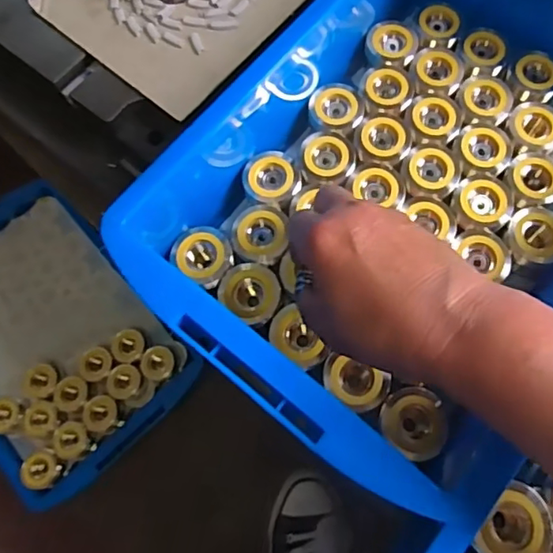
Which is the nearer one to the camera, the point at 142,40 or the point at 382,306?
the point at 382,306

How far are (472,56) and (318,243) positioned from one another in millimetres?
243

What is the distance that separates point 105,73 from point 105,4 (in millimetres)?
57

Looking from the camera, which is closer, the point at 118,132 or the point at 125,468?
the point at 118,132

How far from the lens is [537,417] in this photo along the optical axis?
0.705 ft

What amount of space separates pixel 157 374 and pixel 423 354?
49.5 centimetres

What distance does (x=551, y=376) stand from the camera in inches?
8.32

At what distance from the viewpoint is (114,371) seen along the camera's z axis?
68.1 cm

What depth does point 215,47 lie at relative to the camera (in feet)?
1.247

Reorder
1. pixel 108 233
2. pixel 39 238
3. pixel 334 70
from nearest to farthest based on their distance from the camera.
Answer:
pixel 108 233, pixel 334 70, pixel 39 238

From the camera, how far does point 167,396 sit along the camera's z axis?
687 mm

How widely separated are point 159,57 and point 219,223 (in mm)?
124

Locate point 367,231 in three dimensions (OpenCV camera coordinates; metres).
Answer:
(0.045, -0.023, 0.268)

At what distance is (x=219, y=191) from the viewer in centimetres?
39.9

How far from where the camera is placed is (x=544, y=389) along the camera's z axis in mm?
212

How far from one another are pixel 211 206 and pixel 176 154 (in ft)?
0.263

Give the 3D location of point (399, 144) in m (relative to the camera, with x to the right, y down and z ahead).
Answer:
(0.089, -0.096, 0.388)

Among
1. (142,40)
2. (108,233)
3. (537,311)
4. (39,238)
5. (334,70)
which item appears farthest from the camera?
(39,238)

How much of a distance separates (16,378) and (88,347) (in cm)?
9.6

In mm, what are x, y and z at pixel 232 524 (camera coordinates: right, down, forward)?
(-51, 301, 741)

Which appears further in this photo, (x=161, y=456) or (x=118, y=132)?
(x=161, y=456)

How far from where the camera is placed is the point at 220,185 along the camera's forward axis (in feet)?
1.302

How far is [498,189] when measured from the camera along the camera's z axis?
1.207ft
